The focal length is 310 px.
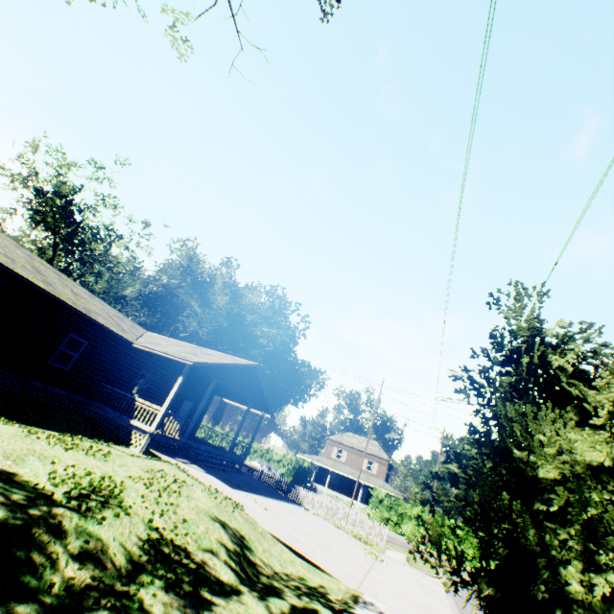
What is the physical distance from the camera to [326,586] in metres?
8.98

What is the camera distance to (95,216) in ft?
128

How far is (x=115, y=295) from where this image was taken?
67625mm

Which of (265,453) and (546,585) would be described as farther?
(265,453)

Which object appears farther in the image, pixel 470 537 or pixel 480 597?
pixel 470 537

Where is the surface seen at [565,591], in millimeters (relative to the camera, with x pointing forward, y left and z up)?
(3307, -2785, -3064)

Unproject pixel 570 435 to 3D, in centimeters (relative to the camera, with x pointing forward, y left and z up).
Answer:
(407, -349, -170)

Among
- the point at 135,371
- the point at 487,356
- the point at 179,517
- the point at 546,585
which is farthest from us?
the point at 135,371

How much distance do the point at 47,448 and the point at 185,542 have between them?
436 centimetres

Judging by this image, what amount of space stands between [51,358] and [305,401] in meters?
59.2

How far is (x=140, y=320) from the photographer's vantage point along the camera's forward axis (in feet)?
210

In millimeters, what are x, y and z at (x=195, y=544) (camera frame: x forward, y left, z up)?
(6953, 2531, -5378)

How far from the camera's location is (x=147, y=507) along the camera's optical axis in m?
6.91

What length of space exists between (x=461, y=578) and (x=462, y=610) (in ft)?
43.0

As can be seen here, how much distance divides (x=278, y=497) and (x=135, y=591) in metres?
15.7

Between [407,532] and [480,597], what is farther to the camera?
[407,532]

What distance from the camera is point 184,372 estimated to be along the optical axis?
15.5 meters

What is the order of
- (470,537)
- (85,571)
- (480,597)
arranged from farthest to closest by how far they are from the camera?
(470,537) > (85,571) > (480,597)

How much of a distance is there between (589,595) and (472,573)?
1.12m

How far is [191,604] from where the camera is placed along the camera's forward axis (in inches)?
206

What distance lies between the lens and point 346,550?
14344 mm

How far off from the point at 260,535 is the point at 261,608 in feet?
13.1

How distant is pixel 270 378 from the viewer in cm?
6506
